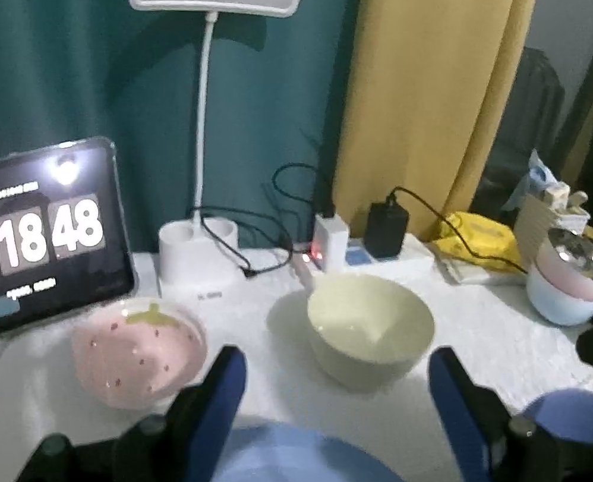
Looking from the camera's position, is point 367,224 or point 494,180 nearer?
point 367,224

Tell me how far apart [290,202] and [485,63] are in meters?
0.31

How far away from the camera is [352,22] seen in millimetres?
373

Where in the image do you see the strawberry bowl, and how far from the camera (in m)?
(139, 361), 0.309 m

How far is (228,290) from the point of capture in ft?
1.35

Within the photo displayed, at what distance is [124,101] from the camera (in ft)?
1.18

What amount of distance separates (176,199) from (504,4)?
1.532ft

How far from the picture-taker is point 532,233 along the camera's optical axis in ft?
1.65

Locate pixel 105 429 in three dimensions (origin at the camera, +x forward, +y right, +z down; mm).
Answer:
(244, -164, 151)

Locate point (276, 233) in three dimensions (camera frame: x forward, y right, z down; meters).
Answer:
(0.489, -0.027, -0.010)

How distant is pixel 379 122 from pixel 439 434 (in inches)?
13.60

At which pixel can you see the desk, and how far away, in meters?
[485, 343], 0.374 meters

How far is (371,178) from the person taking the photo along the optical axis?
461mm

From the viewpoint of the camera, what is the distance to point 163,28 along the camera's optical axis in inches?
12.23

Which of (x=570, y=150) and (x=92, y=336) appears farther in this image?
(x=570, y=150)

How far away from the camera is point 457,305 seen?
0.43m

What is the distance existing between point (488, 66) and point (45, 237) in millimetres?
549

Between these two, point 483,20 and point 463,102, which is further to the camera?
point 463,102

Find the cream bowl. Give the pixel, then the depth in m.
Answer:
[371,330], 0.375 m

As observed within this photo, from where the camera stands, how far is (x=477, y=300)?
0.44 meters
